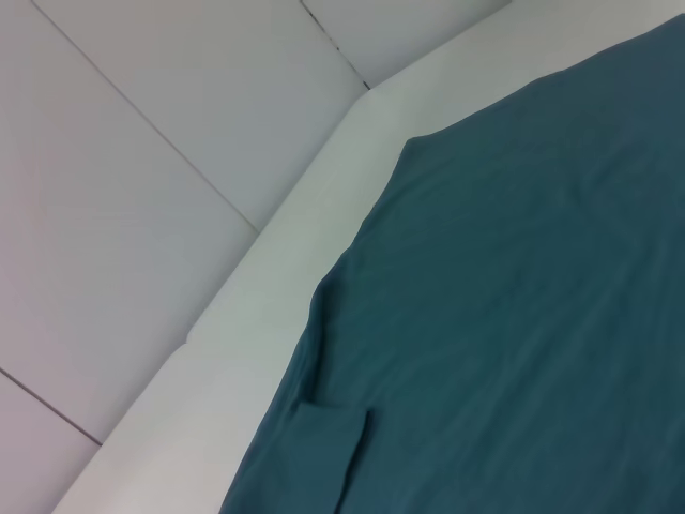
measured depth of the shirt @ column 513, row 321 = 0.415 m.
measured depth of the point at column 503, row 38 = 0.872 m.
measured depth of the point at column 77, row 344 = 0.827 m.
measured depth of the point at column 345, row 326 = 0.564 m.
measured depth of the point at column 146, row 88 = 0.930 m.
measured depth of the point at column 239, row 257 = 0.995 m.
the point at column 341, row 165 camera depth = 0.964 m.
